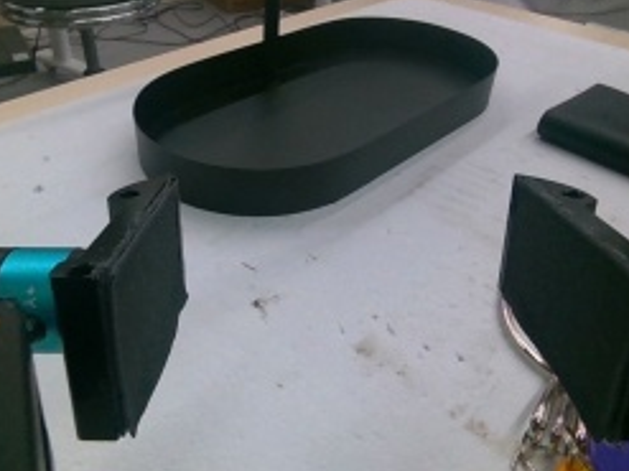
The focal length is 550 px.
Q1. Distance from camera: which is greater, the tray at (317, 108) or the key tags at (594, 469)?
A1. The tray

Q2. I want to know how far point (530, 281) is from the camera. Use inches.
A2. Roughly 3.9 in

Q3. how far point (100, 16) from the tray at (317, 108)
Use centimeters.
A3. Roughly 80.0 cm

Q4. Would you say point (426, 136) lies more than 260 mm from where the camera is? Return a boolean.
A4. True

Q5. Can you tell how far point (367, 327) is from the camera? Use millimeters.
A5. Roughly 241 mm

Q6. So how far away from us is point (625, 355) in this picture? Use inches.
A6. Roughly 3.0 in

